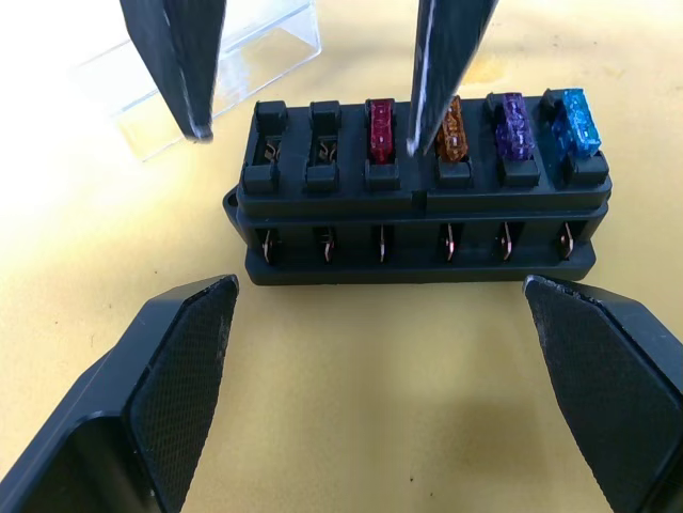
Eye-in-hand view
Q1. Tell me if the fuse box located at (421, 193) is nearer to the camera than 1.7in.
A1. No.

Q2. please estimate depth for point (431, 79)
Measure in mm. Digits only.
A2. 79

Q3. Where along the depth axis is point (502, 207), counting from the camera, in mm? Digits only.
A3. 105

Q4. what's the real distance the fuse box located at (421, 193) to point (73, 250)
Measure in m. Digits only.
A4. 0.112

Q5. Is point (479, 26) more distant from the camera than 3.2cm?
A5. Yes.

